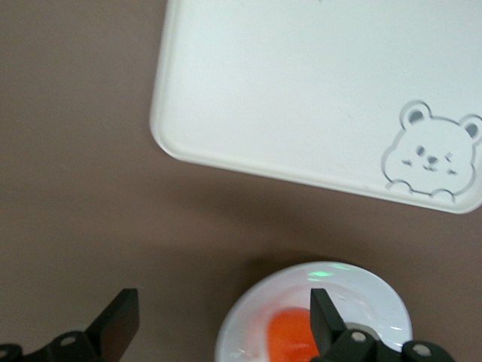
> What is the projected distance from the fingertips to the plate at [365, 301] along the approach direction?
about 159 millimeters
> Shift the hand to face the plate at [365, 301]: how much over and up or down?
right by 149 millimeters, then down by 85 millimeters
